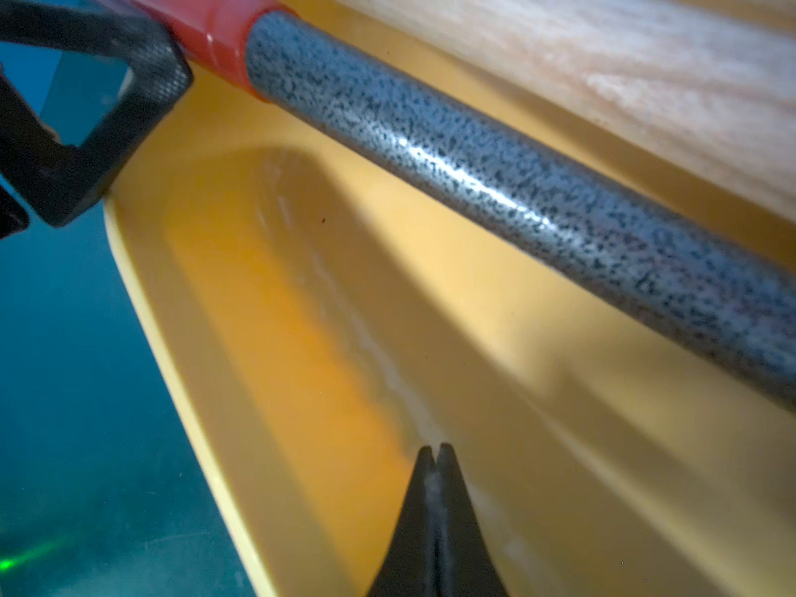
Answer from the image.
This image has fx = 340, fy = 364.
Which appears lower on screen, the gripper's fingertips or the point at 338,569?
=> the point at 338,569
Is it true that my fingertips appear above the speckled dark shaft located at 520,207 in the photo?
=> no
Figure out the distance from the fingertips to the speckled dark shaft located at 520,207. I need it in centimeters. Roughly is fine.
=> approximately 7 cm
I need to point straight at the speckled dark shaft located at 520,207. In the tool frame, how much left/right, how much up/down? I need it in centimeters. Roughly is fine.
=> 2 cm to the right, 7 cm up
